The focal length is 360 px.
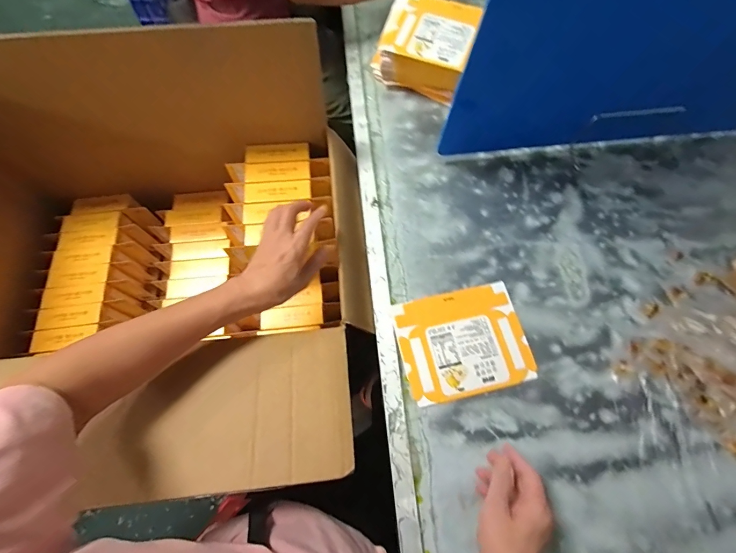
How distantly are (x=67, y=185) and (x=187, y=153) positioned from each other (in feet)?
0.783

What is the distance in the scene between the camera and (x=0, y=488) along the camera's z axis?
0.228m

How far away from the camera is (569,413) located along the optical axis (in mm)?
458

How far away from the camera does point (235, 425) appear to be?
406 mm

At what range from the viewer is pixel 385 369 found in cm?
47.2

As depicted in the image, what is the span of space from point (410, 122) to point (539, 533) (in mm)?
599

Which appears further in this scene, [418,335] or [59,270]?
[59,270]

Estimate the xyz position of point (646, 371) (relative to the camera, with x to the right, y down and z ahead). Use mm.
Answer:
(364, 124, 469)

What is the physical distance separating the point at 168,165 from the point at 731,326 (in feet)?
3.011

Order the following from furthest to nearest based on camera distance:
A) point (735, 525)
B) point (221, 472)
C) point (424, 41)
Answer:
point (424, 41), point (735, 525), point (221, 472)

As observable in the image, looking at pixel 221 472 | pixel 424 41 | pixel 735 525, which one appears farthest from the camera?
pixel 424 41

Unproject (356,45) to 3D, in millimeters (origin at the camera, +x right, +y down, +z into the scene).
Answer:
(-21, -449, 700)

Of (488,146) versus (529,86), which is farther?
(488,146)

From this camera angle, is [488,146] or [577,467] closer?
[577,467]

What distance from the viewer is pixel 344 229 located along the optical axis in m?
0.529

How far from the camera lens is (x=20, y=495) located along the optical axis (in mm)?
238

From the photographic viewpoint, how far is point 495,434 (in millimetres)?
447

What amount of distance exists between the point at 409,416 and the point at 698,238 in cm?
52.8

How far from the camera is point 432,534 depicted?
1.334 ft

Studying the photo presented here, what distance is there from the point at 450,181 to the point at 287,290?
0.325 meters

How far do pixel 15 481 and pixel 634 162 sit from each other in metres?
0.843

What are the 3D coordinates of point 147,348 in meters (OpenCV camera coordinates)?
(-0.229, 0.075, 0.373)

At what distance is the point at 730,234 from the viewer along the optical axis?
559 millimetres
